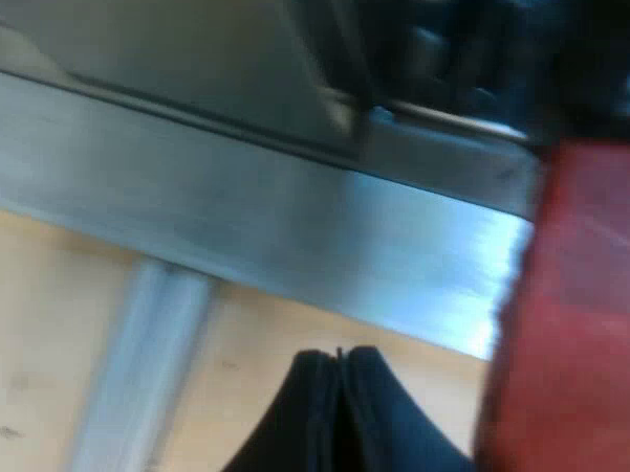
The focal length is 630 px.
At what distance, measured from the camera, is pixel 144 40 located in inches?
7.44

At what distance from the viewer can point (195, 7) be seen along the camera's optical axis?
15.7cm

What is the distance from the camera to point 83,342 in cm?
27.6

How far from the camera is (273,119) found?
21.8cm

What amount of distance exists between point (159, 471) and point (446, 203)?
6.48 inches

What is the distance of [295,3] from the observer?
0.492ft

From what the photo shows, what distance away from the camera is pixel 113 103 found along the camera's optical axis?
0.794 ft

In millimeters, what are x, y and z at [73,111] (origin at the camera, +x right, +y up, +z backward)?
(-91, 47, -244)

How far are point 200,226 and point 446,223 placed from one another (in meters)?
0.087

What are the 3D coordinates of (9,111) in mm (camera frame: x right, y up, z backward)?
(-117, 48, -247)

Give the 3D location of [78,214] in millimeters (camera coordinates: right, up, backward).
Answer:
(-87, 8, -237)

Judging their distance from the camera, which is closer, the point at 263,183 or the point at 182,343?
the point at 263,183

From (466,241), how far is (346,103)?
2.49 inches

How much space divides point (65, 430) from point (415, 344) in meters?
0.153

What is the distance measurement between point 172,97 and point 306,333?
11.1cm

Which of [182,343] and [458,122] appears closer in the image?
[458,122]

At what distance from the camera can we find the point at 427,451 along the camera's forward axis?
0.258ft

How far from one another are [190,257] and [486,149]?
0.365ft

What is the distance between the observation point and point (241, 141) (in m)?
0.234

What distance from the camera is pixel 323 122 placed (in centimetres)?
21.0

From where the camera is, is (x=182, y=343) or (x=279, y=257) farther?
(x=182, y=343)
